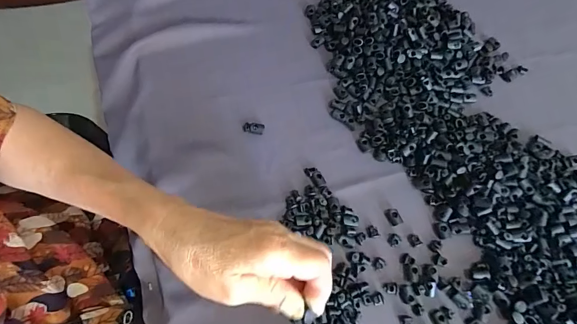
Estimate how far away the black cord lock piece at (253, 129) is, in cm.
36.2
